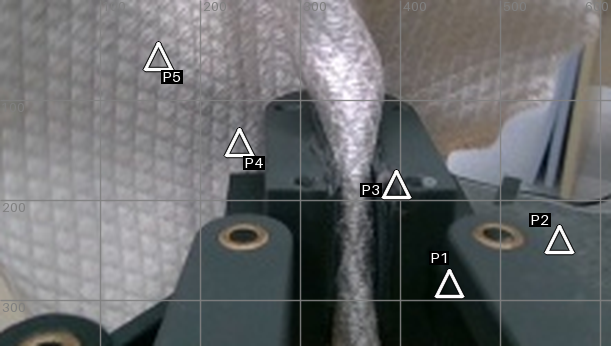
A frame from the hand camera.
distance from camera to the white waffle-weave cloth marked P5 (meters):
0.100
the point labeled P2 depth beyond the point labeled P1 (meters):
1.341
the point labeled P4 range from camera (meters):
0.109
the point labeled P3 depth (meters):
0.077
